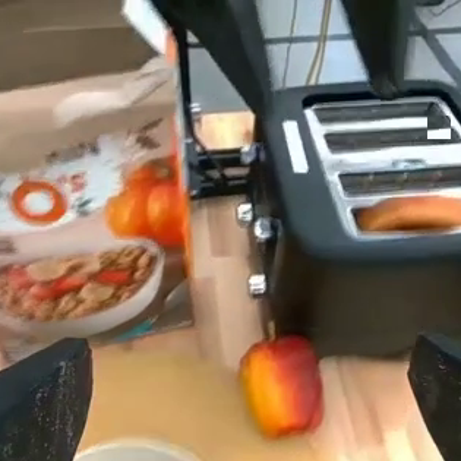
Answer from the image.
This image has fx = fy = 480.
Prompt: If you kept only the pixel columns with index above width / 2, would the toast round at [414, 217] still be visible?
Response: Yes.

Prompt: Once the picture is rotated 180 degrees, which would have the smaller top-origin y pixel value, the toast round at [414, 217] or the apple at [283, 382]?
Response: The apple.

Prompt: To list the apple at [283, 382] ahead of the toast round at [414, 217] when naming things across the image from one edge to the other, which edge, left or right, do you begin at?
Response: Left.

